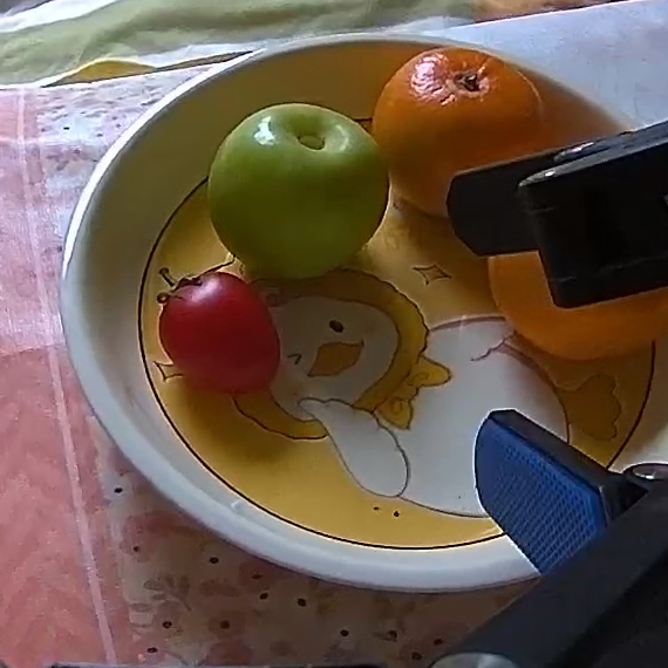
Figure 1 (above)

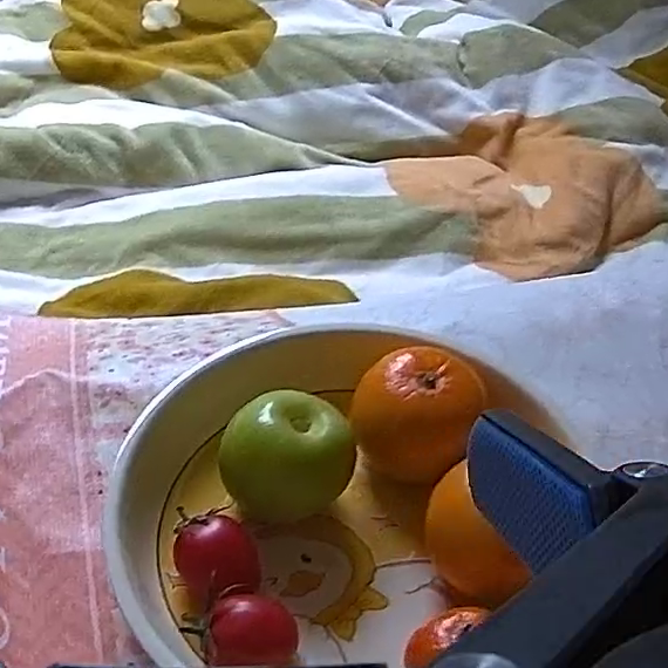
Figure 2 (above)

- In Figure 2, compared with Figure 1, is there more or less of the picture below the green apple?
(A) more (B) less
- (B) less
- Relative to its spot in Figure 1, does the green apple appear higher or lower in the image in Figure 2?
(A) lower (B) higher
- (A) lower
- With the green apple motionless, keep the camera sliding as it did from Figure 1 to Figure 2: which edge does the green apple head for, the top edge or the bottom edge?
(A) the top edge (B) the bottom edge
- (B) the bottom edge
